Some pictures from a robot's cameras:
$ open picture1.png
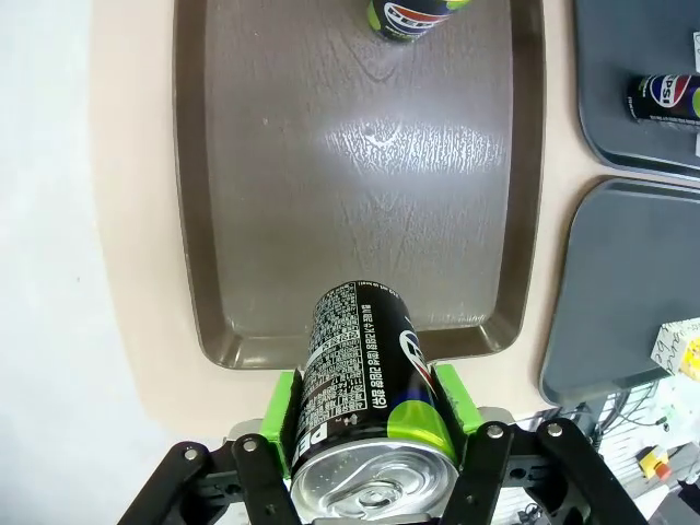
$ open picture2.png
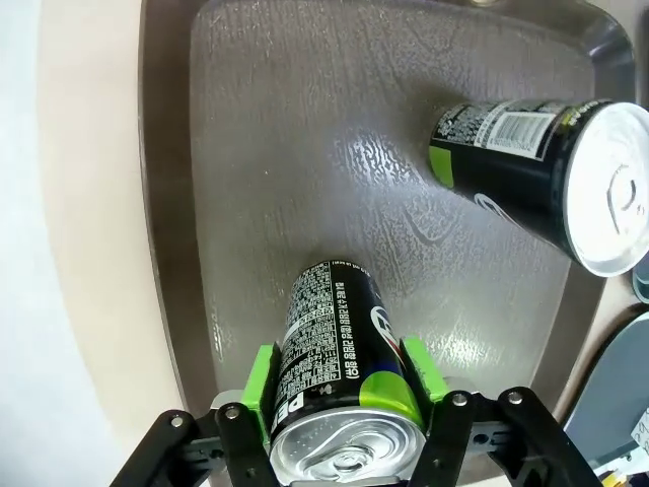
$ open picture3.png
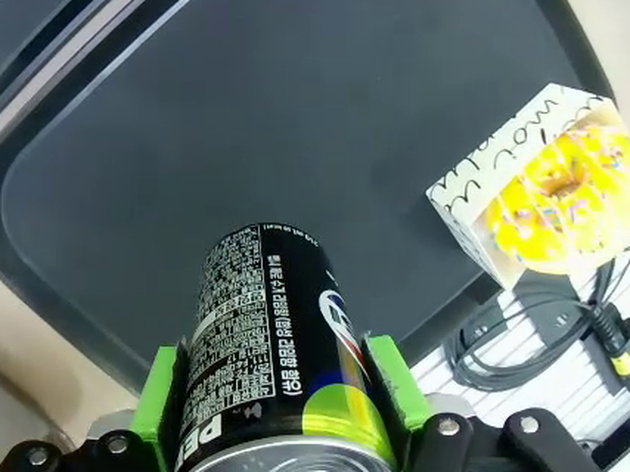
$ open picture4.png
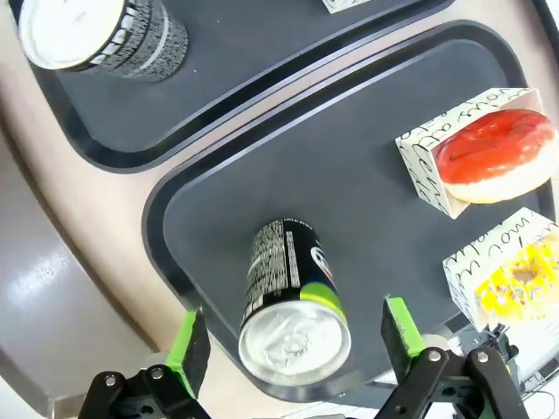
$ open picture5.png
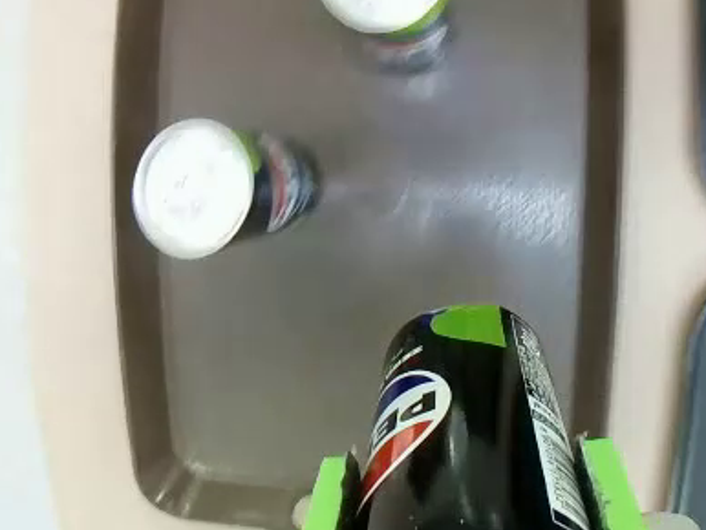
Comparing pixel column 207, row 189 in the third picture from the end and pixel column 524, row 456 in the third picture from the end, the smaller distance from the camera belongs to pixel column 524, row 456 in the third picture from the end.
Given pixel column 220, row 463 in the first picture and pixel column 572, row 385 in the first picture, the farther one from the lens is pixel column 572, row 385 in the first picture.
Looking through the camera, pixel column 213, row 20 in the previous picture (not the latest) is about 19.4cm away.
